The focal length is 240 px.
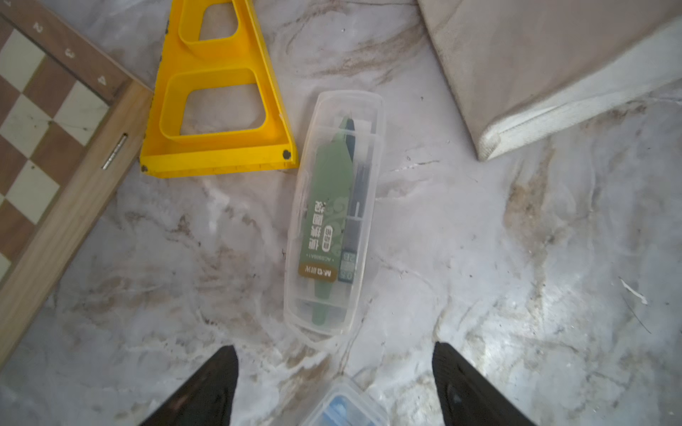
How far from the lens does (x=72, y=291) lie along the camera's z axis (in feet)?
0.538

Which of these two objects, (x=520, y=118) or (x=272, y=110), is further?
(x=272, y=110)

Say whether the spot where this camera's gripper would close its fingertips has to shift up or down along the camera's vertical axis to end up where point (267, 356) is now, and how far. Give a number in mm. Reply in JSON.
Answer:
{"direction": "down", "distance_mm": 29}

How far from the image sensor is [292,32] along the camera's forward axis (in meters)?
0.155

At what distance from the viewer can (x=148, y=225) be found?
0.526 ft

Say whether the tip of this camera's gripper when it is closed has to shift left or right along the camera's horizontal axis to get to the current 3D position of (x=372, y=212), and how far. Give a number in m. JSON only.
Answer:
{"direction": "right", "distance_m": 0.020}

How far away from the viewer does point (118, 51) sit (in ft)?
0.542

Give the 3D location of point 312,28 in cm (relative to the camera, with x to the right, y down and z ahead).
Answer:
(-1.6, -11.6, 15.4)

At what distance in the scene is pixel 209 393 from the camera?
7.3cm

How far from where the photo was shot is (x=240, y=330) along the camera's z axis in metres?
0.153

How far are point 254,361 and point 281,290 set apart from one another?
45 mm

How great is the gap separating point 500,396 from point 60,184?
0.222 m

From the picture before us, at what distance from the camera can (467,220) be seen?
0.465 feet

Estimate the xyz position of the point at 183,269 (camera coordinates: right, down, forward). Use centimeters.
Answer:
(-10.1, 2.9, 15.7)

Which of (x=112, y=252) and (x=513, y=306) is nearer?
(x=513, y=306)

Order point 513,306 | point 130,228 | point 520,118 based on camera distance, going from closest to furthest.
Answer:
point 520,118 < point 513,306 < point 130,228

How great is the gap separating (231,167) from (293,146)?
0.044 meters

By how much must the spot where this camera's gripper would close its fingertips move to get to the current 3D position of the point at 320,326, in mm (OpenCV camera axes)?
(-9, 3, 36)

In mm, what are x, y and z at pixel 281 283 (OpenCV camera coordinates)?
(-35, 37, 151)

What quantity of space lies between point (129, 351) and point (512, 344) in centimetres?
24.1

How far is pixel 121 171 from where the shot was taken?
15.5 cm

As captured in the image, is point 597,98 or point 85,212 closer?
point 597,98

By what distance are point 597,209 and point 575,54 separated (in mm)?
97

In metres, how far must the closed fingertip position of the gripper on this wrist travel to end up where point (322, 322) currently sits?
0.037

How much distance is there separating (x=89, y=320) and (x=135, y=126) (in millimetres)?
127

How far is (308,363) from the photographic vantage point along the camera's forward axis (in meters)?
0.148

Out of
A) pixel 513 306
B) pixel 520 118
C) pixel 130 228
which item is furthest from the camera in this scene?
pixel 130 228
